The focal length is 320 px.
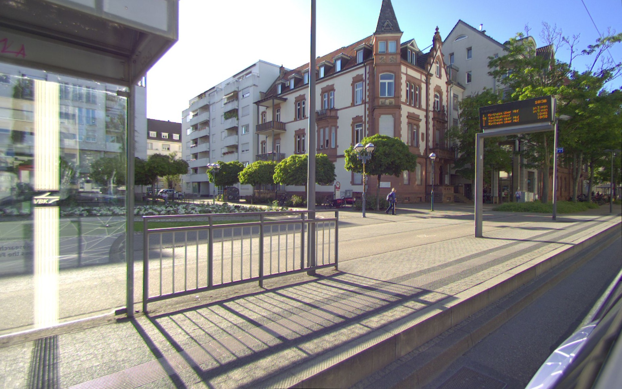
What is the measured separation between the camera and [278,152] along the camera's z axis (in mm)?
43236

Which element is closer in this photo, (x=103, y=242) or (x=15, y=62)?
(x=15, y=62)

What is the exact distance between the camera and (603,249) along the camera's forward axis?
8107mm

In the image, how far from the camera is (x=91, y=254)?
25.0 ft

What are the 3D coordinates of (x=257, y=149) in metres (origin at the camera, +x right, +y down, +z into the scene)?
(-7.40, -5.92, 48.46)

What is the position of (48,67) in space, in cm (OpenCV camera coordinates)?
(-227, -104, 282)

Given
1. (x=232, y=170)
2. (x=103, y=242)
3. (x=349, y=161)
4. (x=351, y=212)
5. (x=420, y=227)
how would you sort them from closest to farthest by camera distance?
(x=103, y=242) < (x=420, y=227) < (x=351, y=212) < (x=349, y=161) < (x=232, y=170)

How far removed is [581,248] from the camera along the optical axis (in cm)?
745

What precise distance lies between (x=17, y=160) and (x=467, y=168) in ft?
158

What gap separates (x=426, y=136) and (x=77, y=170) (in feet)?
145

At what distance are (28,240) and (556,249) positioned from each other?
12.7 metres

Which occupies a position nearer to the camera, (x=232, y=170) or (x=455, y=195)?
(x=455, y=195)

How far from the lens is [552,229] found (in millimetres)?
9896

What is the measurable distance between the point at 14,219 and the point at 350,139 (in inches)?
1056

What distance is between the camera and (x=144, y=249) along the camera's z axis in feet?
27.5

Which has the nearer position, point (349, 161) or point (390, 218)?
point (390, 218)

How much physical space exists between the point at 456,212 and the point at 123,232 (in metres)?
18.3

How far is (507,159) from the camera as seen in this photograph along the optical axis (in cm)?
3091

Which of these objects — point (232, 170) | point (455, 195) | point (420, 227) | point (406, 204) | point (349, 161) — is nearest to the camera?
point (420, 227)

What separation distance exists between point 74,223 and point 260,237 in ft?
24.9

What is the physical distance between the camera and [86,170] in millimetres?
43597

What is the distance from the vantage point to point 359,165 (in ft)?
73.8

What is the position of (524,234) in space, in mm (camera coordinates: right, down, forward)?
(5961, 1159, 8816)
